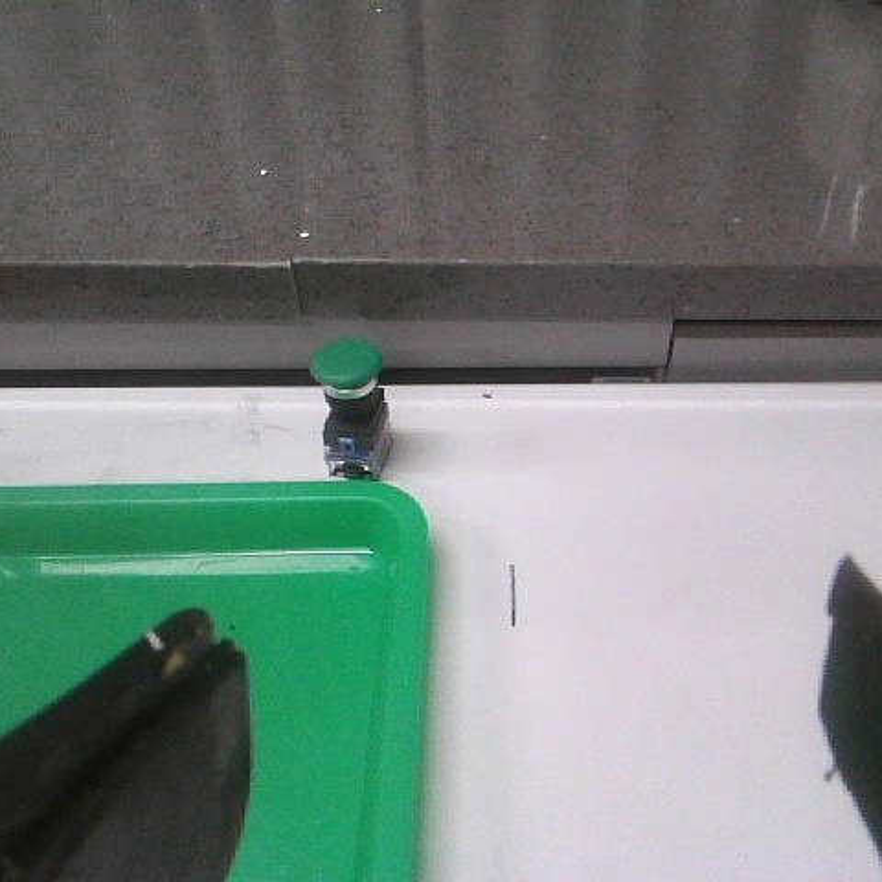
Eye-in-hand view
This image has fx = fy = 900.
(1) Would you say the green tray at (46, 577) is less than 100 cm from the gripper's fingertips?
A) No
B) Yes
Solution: B
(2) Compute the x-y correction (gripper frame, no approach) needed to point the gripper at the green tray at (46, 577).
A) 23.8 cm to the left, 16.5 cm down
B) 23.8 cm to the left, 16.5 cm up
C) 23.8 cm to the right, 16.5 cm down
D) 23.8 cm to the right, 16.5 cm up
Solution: A
